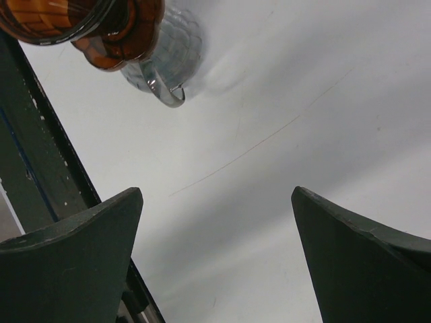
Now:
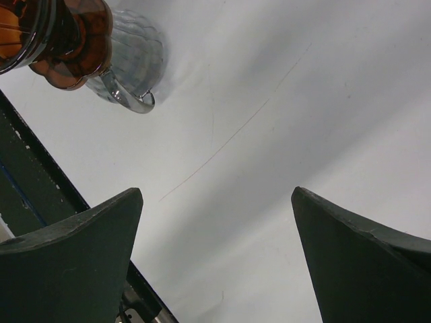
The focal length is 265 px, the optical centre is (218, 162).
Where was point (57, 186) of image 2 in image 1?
[65, 163]
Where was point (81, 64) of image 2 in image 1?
[124, 47]
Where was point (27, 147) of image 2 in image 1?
[42, 117]
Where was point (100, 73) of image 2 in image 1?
[141, 60]
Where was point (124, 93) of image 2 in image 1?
[160, 84]
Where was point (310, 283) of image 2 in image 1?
[304, 305]
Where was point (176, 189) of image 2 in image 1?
[188, 188]
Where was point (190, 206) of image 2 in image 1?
[199, 207]
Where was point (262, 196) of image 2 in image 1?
[274, 210]
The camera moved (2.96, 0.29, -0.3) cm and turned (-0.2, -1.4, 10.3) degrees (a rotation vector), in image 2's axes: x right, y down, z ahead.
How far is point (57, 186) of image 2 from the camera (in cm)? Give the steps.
Same point in image 1: (65, 163)
Lens distortion: small
Without the rotation = (65, 163) rotated by (0.2, 1.4, -10.3) degrees = (76, 188)
Disparity in x = 76 - 57 = 19 px
Pixels from centre = 76 - 218 = -142 px
Depth = (focal length * move right - pixels from centre * move ahead) / disparity = (265 * 2.96 - (-142) * (-0.3)) / 19 = (784.4 - 42.6) / 19 = 741.8 / 19 = 39.0 cm
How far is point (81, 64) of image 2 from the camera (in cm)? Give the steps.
Same point in image 1: (124, 47)
Lens distortion: small
Without the rotation = (124, 47) rotated by (0.2, 1.4, -10.3) degrees = (112, 65)
Disparity in x = 112 - 81 = 31 px
Pixels from centre = 112 - 218 = -106 px
Depth = (focal length * move right - pixels from centre * move ahead) / disparity = (265 * 2.96 - (-106) * (-0.3)) / 31 = (784.4 - 31.8) / 31 = 752.6 / 31 = 24.3 cm
